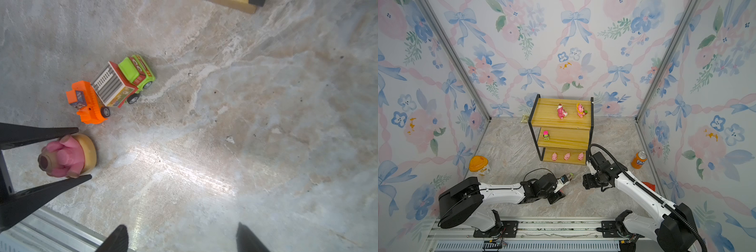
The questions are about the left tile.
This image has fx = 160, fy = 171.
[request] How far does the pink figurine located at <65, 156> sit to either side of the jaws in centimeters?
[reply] left by 12.4cm
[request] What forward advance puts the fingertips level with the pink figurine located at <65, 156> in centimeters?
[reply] 8.8cm
